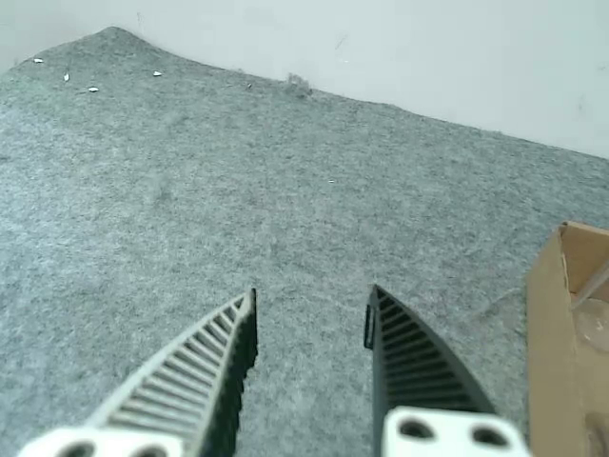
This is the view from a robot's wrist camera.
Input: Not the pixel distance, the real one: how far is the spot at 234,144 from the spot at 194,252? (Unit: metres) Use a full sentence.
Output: The straight-line distance between the spot at 234,144 and the spot at 194,252 is 0.132 meters.
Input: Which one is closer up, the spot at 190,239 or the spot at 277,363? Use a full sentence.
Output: The spot at 190,239 and the spot at 277,363 differ in depth, and the closer of them is the spot at 277,363.
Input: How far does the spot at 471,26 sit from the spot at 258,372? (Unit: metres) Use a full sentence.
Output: The estimated distance from the spot at 471,26 to the spot at 258,372 is 0.355 meters.
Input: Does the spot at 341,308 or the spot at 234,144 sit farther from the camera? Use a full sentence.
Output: Of the spot at 341,308 and the spot at 234,144, the camera is farther from the spot at 234,144.
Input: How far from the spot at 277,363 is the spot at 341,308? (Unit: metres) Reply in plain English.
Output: Straight-line distance, the spot at 341,308 to the spot at 277,363: 0.054 meters.
